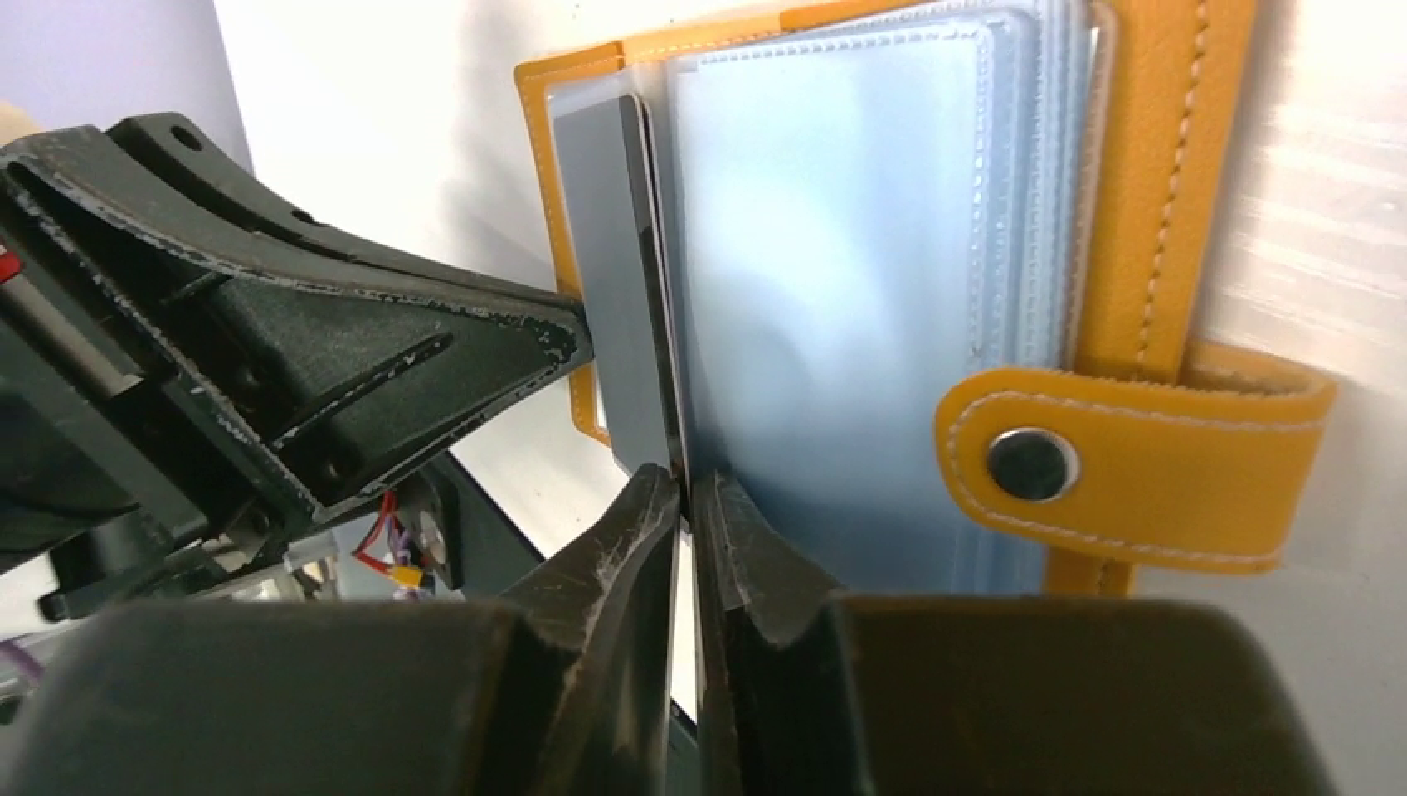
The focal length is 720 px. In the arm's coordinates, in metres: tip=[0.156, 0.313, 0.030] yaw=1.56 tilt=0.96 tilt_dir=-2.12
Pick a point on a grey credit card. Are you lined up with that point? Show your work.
Grey credit card: pixel (603, 131)
Going straight down, the gripper lands at: (698, 477)
Gap right in the picture ≈ -0.044 m
Gap up in the picture ≈ 0.066 m
Picture right, in the arm's axes = (cos(yaw), sin(yaw)) = (cos(1.56), sin(1.56)) = (0.011, 1.000)
Picture up, in the arm's axes = (-sin(yaw), cos(yaw)) = (-1.000, 0.011)
Move = gap right · picture right + gap up · picture up = -0.044 · (0.011, 1.000) + 0.066 · (-1.000, 0.011) = (-0.066, -0.043) m
Target = tip + move = (0.156, 0.313) + (-0.066, -0.043) = (0.090, 0.270) m
Length of the move = √((-0.066)² + (-0.043)²) = 0.079 m
Lined up (within 0.02 m)? 0.079 ≥ 0.02, so no
